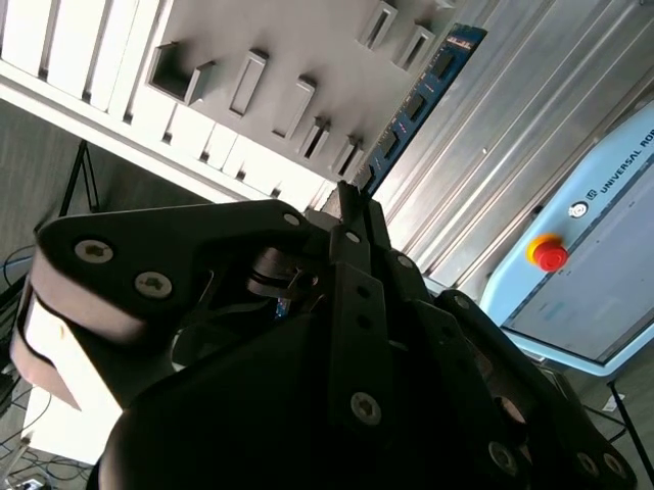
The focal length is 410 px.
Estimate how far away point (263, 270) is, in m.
0.11
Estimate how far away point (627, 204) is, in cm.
38.7
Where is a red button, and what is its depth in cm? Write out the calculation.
Position in the image: (550, 255)
Endpoints: (542, 243), (559, 268)
Apparent size = √((559 − 542)² + (268 − 243)²) = 30 px
Actual size ≈ 3.0 cm
Distance = focal length × actual size / apparent size = 410 × 3.0 / 30 = 41.0 cm
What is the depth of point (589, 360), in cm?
49.4
